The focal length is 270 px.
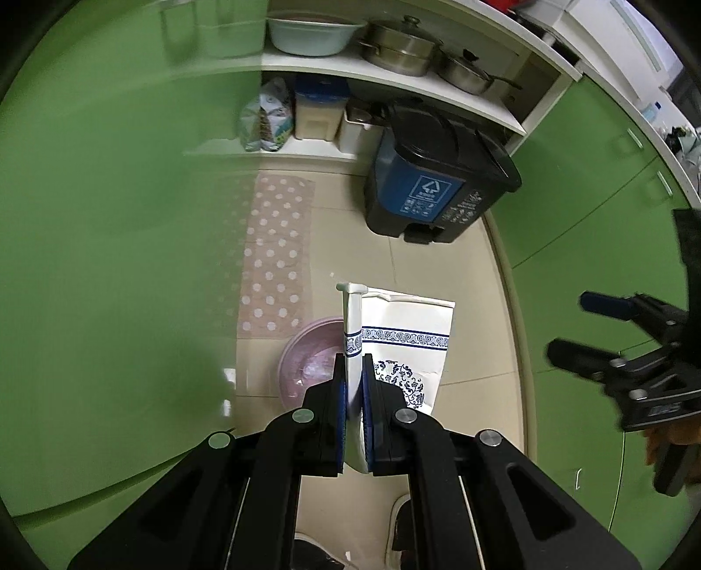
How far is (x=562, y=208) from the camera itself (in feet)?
1.96

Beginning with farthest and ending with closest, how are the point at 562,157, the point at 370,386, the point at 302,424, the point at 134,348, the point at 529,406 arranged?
the point at 529,406 → the point at 562,157 → the point at 134,348 → the point at 370,386 → the point at 302,424

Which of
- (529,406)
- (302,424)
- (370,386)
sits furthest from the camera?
(529,406)

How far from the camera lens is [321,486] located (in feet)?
1.86

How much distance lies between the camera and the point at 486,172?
0.56 metres

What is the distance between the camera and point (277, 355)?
0.67 metres

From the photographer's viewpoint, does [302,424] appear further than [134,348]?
No

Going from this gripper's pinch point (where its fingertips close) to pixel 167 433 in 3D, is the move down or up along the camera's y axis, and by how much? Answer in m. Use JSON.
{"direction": "down", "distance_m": 0.103}

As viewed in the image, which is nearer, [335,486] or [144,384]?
[144,384]

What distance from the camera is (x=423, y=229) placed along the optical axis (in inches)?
32.93

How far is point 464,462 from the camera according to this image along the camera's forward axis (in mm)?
64

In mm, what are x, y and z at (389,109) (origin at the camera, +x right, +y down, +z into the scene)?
(97, -484, 578)

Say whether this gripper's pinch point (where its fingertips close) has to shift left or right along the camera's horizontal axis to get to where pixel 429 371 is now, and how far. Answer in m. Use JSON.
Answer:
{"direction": "right", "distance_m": 0.045}

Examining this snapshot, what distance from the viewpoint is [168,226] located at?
0.21m

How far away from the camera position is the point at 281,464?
57 mm

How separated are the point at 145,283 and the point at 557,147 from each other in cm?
100.3

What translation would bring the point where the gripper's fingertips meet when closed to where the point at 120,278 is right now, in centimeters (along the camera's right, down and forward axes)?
(-16.1, -4.7, 0.5)

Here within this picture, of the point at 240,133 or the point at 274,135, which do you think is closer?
the point at 240,133

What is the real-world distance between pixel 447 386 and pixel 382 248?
47.4 centimetres

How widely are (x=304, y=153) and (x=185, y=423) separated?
0.83 meters

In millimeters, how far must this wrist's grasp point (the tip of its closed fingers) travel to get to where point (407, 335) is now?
38

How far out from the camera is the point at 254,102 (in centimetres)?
50.8

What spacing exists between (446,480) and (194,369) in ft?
1.16

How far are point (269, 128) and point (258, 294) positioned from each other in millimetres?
515

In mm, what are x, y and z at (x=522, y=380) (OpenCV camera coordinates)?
(596, 298, 782)

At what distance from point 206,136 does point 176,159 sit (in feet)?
0.32

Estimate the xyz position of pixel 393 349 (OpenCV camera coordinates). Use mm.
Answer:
(23, 30, 148)
